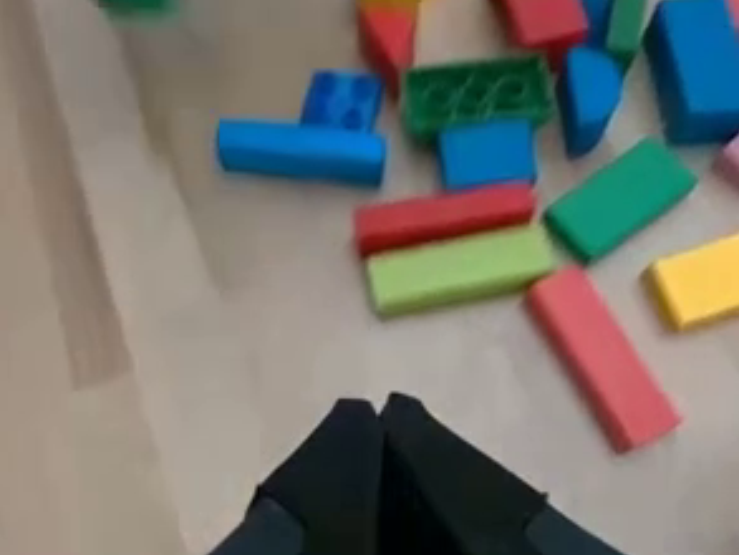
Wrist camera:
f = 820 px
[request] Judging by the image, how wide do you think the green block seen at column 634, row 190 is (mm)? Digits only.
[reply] 31
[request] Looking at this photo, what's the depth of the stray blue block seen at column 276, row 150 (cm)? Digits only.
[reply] 36.0
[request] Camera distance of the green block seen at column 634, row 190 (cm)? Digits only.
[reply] 34.7
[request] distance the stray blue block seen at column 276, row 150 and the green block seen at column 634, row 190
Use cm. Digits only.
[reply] 15.5
